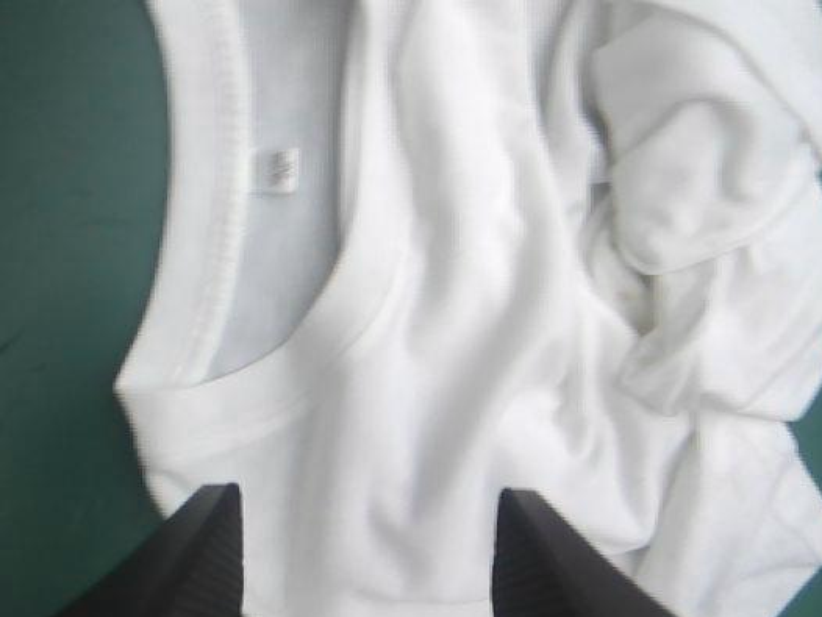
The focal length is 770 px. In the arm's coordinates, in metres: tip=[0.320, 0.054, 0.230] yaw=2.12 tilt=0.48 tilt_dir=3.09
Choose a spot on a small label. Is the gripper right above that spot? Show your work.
Small label: at (272, 164)
Going straight down, the gripper lands at: (242, 442)
Error right in the picture ≈ 0.006 m
Error up in the picture ≈ 0.092 m
Picture right, in the arm's axes = (cos(yaw), sin(yaw)) = (cos(2.12), sin(2.12)) = (-0.522, 0.853)
Picture up, in the arm's axes = (-sin(yaw), cos(yaw)) = (-0.853, -0.522)
Move = error right * picture right + error up * picture up = 0.006 * (-0.522, 0.853) + 0.092 * (-0.853, -0.522) = (-0.082, -0.043) m
New position = tip + move = (0.320, 0.054) + (-0.082, -0.043) = (0.238, 0.011) m
Distance to move = sqrt((-0.082)^2 + (-0.043)^2) = 0.093 m
Lined up (within 0.02 m)? 0.093 >= 0.02, so no
